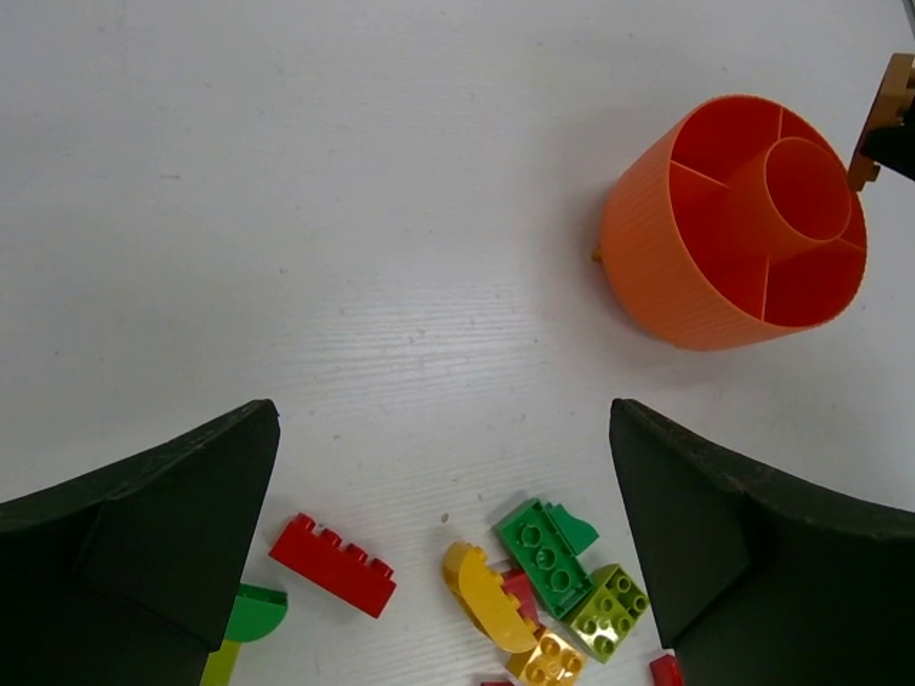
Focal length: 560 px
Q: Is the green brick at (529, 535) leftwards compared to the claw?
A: No.
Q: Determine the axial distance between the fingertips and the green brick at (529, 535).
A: 4.2 centimetres.
